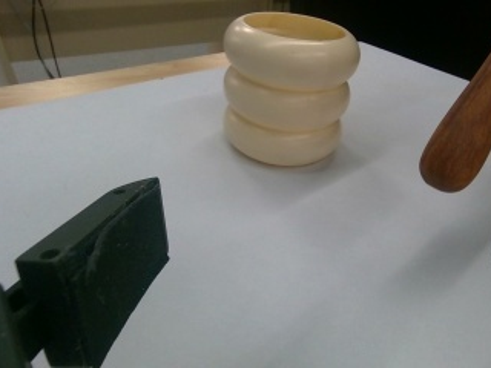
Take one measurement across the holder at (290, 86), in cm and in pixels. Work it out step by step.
Physical size ≈ 9.7 cm
Edge pixels: (224, 89), (349, 89)
Size in pixels = 349 - 224 = 125 px
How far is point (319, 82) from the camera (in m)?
0.228
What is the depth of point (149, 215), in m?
0.082
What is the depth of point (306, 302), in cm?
18.2
